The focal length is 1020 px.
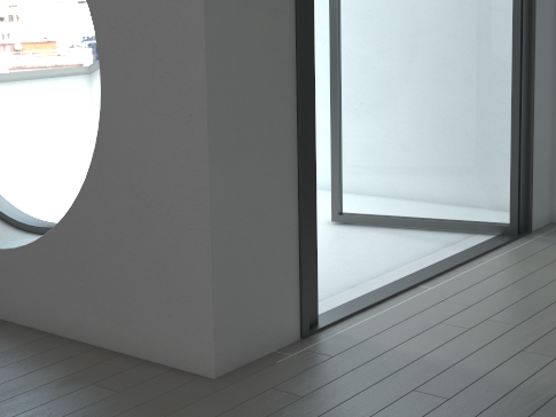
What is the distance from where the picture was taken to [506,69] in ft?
87.6

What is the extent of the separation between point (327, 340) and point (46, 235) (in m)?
1.17

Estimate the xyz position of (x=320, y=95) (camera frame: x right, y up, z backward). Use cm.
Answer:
(29, 77, -690)

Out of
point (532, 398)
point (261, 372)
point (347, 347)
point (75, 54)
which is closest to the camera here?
point (532, 398)

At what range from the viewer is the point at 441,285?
185 inches

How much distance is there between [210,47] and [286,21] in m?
0.44

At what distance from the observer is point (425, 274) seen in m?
4.83

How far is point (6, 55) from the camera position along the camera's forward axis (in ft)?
103

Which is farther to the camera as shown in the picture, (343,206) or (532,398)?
(343,206)

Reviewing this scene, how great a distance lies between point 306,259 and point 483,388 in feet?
2.75

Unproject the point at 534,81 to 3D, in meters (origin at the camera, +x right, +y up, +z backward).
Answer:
(1.39, 0.69, -5.56)

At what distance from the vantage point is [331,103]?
583cm

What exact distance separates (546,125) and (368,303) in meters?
1.95

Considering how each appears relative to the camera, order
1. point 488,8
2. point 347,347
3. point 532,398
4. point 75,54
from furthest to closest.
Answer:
point 75,54 > point 488,8 > point 347,347 > point 532,398

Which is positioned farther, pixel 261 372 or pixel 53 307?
pixel 53 307

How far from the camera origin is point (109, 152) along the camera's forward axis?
12.1 feet

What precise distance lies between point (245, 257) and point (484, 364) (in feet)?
3.04

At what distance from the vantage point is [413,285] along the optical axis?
4655 millimetres

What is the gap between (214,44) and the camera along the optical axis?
338 cm

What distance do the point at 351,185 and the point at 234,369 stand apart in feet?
78.2

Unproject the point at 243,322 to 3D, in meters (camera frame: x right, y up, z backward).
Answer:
(-0.13, -0.41, -3.68)

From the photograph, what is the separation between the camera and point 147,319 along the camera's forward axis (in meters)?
3.72
